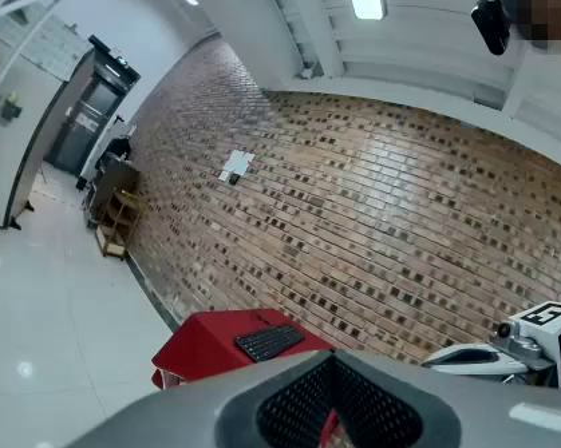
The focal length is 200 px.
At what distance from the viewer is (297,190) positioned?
1.43m

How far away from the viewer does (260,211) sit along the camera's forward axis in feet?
5.01

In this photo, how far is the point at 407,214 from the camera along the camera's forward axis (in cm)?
100.7

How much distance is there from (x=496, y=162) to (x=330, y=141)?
45.91 inches

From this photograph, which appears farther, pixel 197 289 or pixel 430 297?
pixel 197 289

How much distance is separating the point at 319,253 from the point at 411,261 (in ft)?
1.78

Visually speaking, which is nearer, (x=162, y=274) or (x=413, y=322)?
(x=413, y=322)

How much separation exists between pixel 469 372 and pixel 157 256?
244.3cm

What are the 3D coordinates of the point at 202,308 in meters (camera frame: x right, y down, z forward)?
(-0.632, 0.639, 1.517)

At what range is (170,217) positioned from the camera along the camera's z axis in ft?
6.97

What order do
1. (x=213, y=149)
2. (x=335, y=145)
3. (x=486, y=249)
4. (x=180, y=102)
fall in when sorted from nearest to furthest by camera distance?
(x=486, y=249), (x=335, y=145), (x=213, y=149), (x=180, y=102)

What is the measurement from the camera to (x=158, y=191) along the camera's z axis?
246.5cm

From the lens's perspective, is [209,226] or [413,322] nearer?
[413,322]

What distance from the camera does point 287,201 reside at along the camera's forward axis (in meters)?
1.44

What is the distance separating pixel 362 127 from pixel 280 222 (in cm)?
92.0

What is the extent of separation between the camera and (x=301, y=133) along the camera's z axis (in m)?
1.61

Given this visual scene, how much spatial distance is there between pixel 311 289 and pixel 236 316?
0.47 meters

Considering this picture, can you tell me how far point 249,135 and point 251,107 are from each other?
0.46 metres

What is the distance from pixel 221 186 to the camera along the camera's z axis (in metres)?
1.85

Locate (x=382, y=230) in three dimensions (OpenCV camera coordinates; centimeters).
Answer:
(57.4, 2.8, 105.2)

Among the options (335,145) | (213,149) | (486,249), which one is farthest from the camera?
(213,149)

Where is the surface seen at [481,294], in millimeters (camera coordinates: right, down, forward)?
(1008, 344, 664)

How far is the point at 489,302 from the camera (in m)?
0.63
